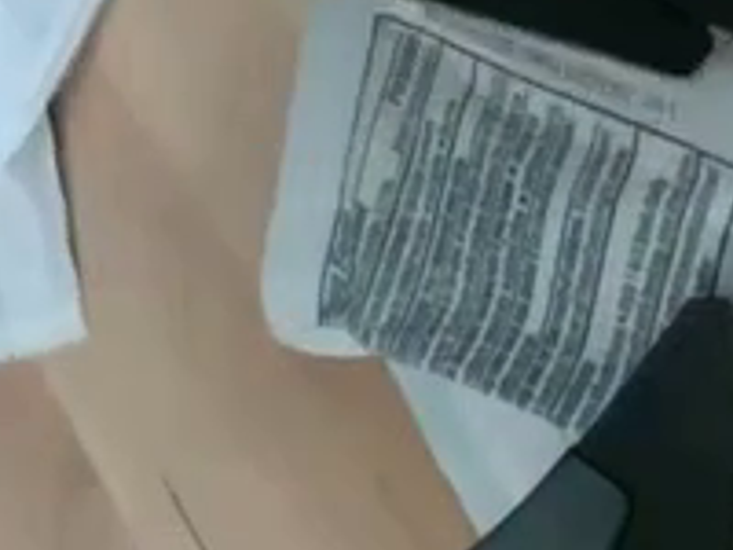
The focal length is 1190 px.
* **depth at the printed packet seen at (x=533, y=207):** 0.124 m
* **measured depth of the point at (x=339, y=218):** 0.147 m
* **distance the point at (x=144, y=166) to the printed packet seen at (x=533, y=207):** 0.071 m
